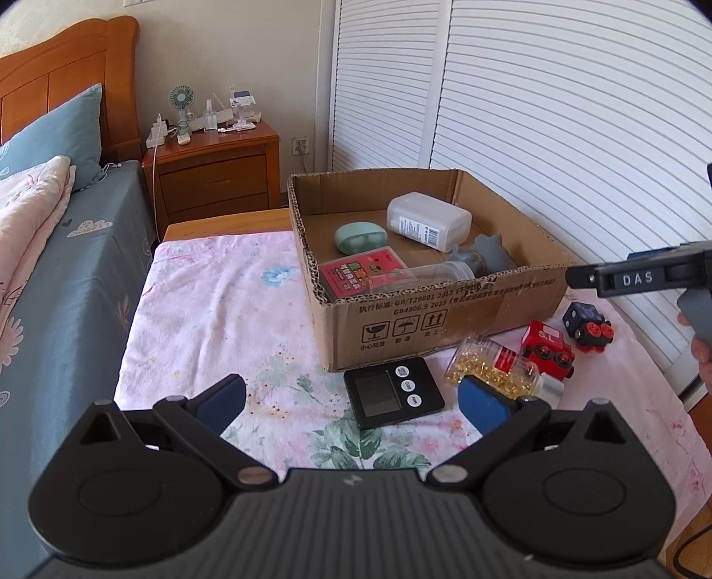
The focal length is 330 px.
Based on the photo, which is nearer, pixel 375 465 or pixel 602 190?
pixel 375 465

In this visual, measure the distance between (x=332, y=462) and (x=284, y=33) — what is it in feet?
5.042

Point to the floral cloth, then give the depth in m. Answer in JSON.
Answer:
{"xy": [214, 303], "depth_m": 0.315}

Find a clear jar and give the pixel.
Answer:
[418, 275]

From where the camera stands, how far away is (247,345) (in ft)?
0.923

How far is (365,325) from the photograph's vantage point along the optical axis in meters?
0.232

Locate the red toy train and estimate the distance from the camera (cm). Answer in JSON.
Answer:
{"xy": [548, 348], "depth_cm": 25.3}

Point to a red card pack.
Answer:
(363, 272)

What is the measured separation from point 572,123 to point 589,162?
0.077 m

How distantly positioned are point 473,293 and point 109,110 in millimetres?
1291

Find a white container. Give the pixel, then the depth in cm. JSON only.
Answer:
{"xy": [427, 221], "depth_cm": 35.2}

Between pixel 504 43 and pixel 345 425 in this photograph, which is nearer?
pixel 345 425

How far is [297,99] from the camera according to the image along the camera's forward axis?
130.2 cm

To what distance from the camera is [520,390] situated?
0.701 ft

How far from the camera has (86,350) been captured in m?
0.377

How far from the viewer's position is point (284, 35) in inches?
42.02

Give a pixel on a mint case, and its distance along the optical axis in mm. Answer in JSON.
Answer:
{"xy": [359, 238], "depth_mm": 350}

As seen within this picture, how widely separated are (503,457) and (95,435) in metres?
0.104

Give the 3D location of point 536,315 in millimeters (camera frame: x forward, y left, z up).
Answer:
(297, -186, -16)

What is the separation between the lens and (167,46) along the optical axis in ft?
2.863

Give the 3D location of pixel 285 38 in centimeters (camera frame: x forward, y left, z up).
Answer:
(107.7, 28.8, 111.9)

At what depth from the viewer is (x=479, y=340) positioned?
23.8 cm
